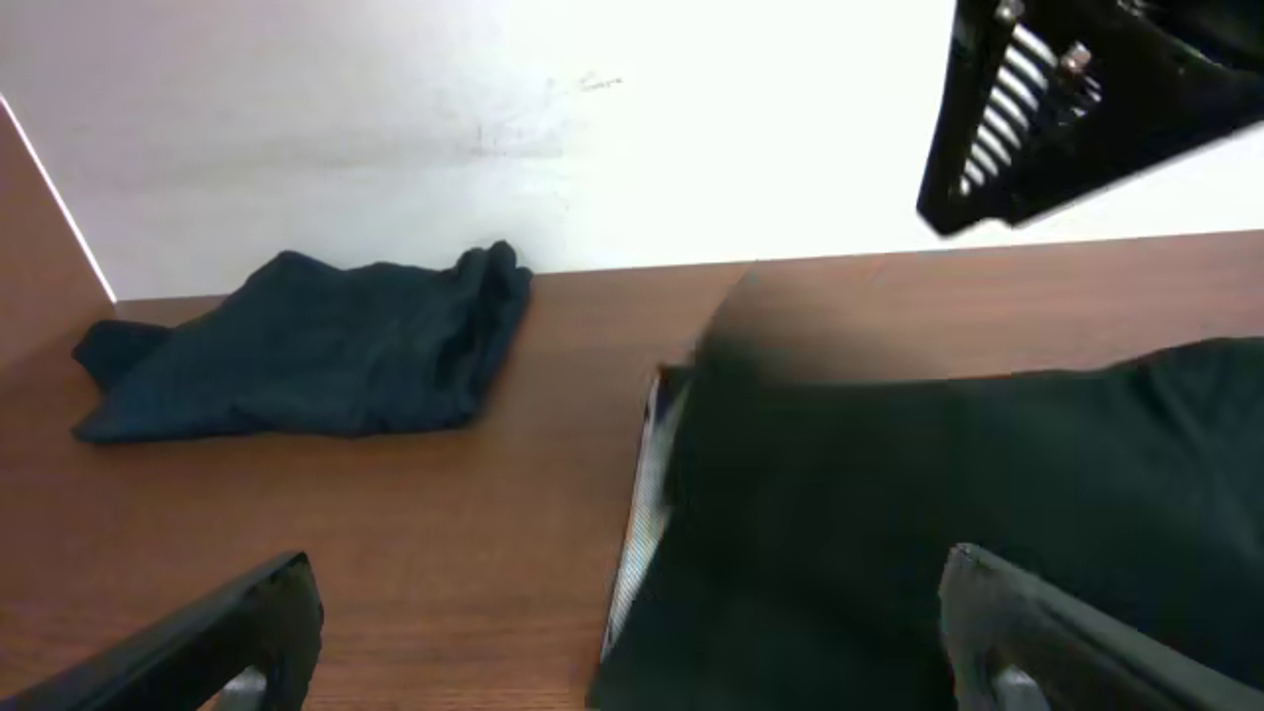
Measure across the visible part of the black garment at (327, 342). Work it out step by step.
Physical size ≈ 32.2 cm
Endpoints: (75, 352), (511, 336)
Size in pixels = √((511 − 75)² + (352 − 336)²) = 436 px
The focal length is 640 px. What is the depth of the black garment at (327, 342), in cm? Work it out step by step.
Depth = focal length × physical size ÷ size in pixels = 640 × 32.2 ÷ 436 = 47.3 cm
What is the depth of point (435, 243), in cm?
62.4
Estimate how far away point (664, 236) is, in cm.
61.4
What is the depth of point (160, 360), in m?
0.470
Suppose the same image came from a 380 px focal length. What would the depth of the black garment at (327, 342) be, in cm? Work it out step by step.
Depth = focal length × physical size ÷ size in pixels = 380 × 32.2 ÷ 436 = 28.1 cm
